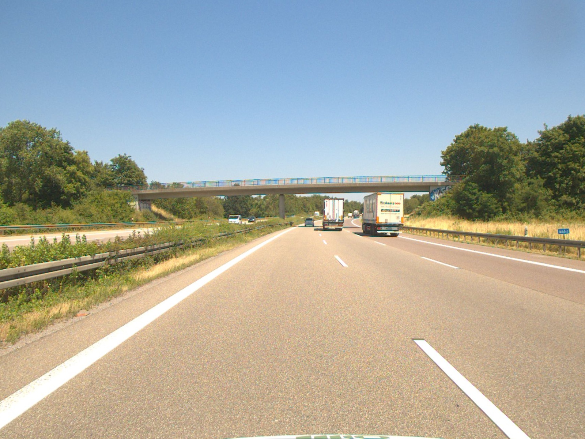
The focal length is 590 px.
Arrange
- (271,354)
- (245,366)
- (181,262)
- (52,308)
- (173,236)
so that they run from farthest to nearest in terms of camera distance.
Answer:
(173,236), (181,262), (52,308), (271,354), (245,366)

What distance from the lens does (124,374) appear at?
5.83 meters

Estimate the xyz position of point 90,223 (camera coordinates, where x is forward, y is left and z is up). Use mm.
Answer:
(70478, 23807, -416)

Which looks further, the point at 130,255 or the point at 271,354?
the point at 130,255

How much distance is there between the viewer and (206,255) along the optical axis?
2368cm

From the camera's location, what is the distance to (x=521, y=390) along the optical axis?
534 centimetres

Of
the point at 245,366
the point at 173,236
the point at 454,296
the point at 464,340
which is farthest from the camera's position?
the point at 173,236

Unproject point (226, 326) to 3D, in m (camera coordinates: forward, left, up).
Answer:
(8.30, 0.93, -1.43)

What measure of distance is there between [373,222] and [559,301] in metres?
48.2

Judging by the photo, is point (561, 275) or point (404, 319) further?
point (561, 275)

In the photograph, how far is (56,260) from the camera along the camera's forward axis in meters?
11.7

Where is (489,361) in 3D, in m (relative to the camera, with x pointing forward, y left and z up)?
(6.47, -2.18, -1.49)

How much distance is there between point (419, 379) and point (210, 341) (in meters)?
2.87

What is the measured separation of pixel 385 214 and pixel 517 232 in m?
15.3

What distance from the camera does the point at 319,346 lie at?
7.05 m

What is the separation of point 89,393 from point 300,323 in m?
3.93

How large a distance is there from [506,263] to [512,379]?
1678cm

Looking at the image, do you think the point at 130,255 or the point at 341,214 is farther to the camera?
the point at 341,214

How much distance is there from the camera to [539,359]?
6496 millimetres

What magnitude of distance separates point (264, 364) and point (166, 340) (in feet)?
5.95

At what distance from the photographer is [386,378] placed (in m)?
5.70

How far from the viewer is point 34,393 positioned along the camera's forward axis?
5.17 metres

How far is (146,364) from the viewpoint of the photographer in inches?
246
